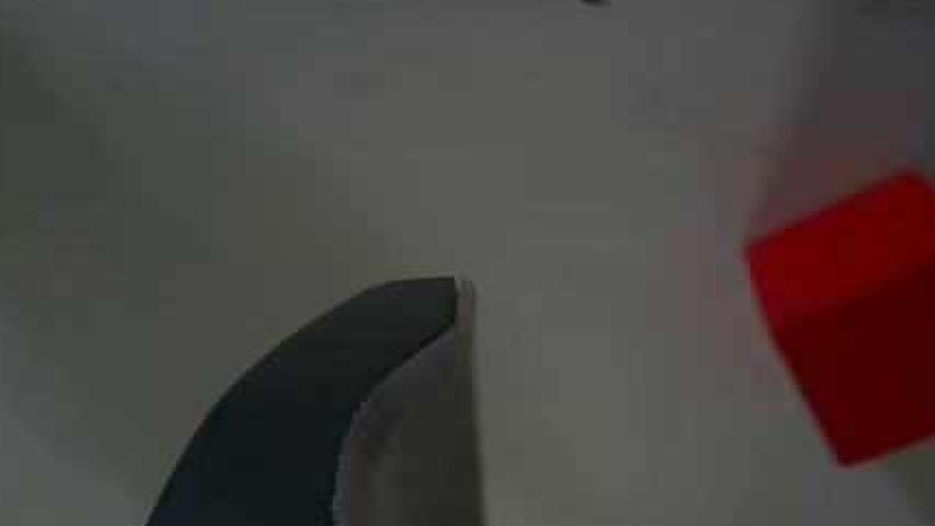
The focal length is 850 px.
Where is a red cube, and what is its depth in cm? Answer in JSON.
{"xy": [875, 290], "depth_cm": 16.3}
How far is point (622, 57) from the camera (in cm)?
18.2
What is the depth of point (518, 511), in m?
0.255
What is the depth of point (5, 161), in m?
0.216
